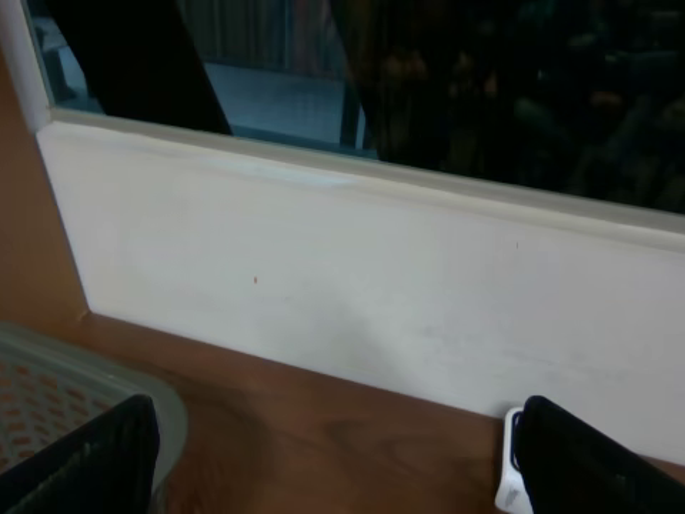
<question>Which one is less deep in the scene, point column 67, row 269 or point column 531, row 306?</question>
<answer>The closer one is point column 531, row 306.</answer>
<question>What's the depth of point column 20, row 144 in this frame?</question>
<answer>The camera is 26.2 in from point column 20, row 144.</answer>
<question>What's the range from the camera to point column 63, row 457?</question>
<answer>Point column 63, row 457 sits about 2.6 in away.</answer>
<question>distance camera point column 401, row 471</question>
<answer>Its depth is about 26.4 in.</answer>
